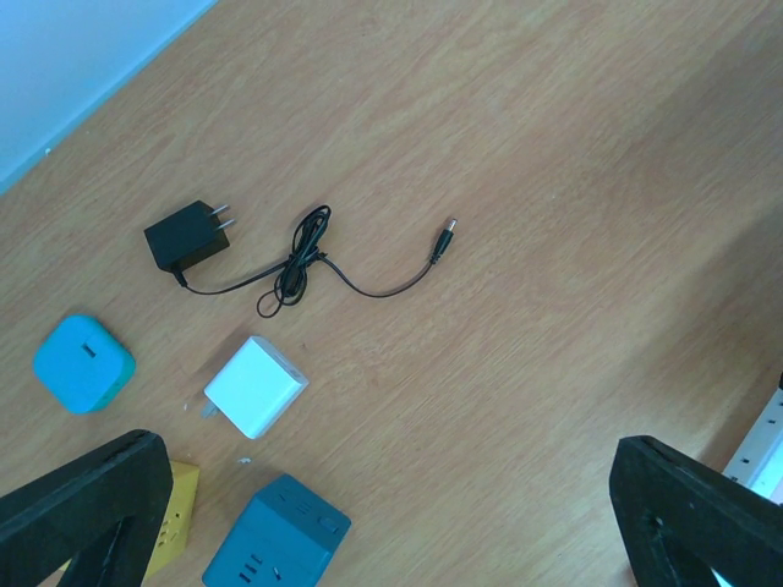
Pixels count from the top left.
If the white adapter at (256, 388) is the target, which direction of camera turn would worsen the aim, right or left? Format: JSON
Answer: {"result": "right"}
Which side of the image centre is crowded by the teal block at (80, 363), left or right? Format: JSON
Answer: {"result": "left"}
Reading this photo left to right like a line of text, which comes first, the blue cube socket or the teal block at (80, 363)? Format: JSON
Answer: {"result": "the teal block"}
